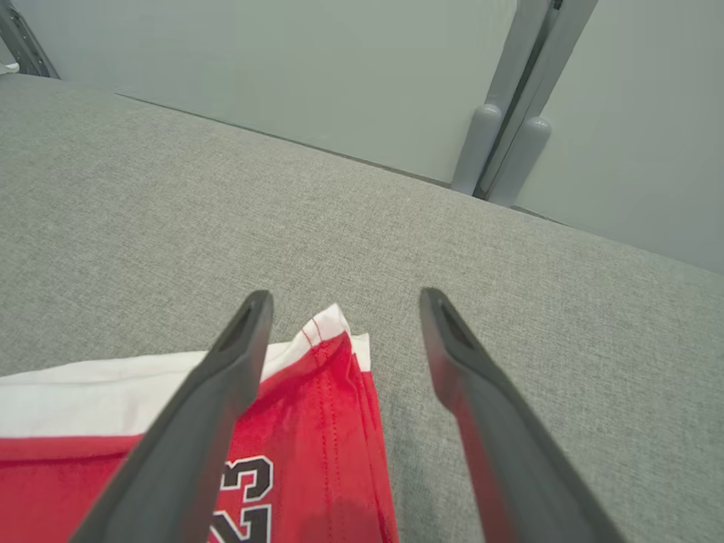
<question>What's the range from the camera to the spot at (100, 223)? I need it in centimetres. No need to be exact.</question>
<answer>23 cm</answer>
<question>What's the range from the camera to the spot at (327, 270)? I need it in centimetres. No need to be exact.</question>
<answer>22 cm</answer>
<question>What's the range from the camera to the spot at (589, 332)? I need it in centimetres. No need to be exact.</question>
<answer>21 cm</answer>
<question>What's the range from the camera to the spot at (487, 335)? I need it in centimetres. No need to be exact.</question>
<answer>21 cm</answer>
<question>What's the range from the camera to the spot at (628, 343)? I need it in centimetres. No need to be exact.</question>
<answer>21 cm</answer>
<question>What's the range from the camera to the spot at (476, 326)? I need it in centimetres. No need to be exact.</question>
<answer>21 cm</answer>
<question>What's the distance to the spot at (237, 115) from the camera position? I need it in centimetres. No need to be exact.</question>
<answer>72 cm</answer>
